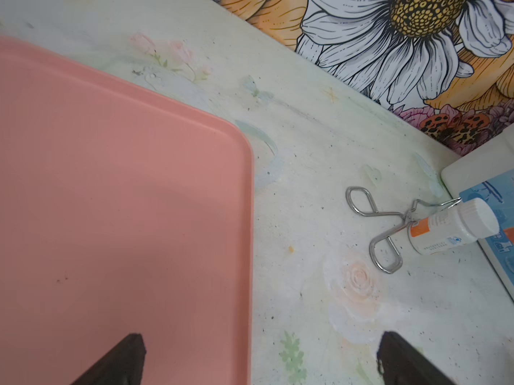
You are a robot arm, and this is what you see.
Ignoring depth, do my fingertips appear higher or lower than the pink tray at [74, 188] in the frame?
Lower
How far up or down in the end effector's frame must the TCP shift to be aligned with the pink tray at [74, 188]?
Up 0.9in
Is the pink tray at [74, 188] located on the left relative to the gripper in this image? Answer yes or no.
Yes
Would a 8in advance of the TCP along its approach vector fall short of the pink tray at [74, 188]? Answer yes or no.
No
